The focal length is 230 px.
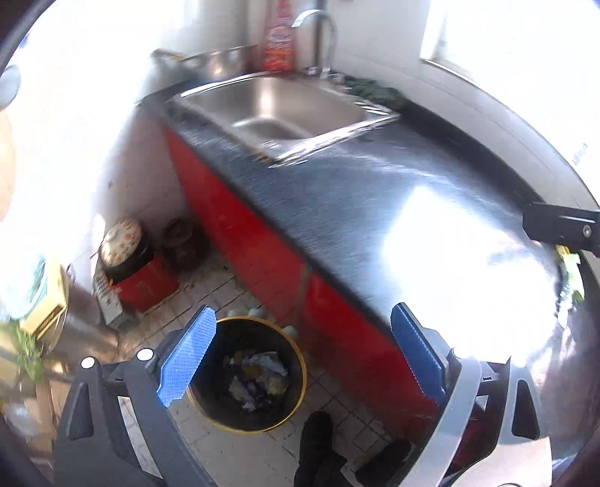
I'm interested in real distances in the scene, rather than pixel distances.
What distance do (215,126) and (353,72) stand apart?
47.8 cm

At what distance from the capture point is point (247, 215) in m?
0.43

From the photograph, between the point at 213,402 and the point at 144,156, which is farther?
the point at 144,156

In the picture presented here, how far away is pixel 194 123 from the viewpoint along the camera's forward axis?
39.2cm

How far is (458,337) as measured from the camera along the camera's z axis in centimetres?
18.5

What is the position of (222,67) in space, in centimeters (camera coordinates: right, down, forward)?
(-23.7, -53.2, 51.8)

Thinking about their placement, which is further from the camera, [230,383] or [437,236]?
[230,383]

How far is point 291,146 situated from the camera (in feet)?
1.07

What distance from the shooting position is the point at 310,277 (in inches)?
14.22

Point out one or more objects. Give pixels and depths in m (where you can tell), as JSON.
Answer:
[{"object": "dark countertop", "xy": [356, 209], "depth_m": 0.273}, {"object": "steel sink", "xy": [284, 112], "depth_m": 0.681}, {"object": "red bottle", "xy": [279, 38]}, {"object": "faucet", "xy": [333, 43]}]

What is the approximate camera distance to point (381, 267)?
0.23m

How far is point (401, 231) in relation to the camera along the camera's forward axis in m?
0.26

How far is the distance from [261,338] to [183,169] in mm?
610

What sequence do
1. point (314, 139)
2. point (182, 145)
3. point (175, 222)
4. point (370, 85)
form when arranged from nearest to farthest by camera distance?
point (314, 139) → point (370, 85) → point (182, 145) → point (175, 222)

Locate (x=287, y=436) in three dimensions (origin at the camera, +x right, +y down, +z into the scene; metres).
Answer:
(-0.051, 0.748, 0.652)

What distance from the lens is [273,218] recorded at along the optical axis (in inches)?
10.09

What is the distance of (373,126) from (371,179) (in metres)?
0.19

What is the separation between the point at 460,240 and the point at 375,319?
17.7cm
